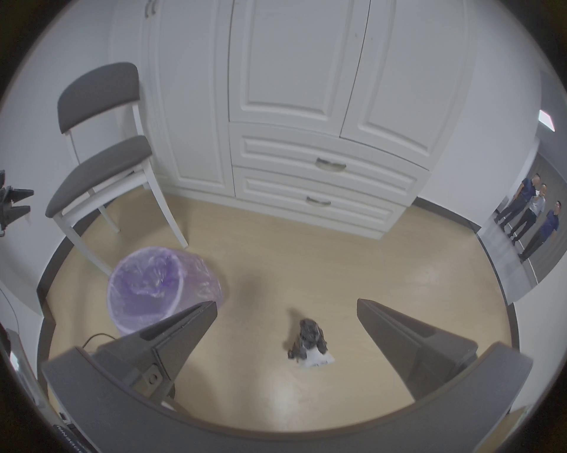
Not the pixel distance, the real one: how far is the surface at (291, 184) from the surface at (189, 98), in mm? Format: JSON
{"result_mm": 552}
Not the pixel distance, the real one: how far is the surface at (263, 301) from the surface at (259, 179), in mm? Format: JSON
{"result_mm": 495}
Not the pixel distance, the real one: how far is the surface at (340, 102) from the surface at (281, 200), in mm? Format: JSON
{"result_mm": 466}
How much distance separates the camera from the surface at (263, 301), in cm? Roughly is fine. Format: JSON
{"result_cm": 51}
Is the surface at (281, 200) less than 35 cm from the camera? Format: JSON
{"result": false}
